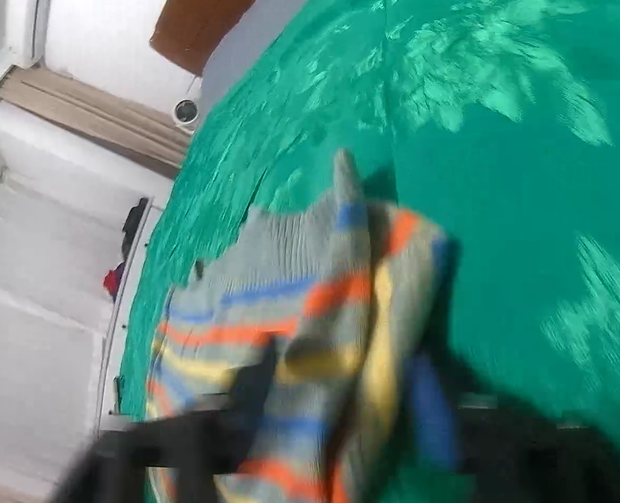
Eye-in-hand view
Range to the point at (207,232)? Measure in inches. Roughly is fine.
16 in

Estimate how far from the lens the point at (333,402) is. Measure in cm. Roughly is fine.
10 cm

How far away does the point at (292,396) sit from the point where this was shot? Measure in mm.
118 mm

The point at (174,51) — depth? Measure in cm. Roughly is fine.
150 cm

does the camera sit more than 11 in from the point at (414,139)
Nope

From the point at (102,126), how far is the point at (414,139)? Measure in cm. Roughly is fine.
246 cm

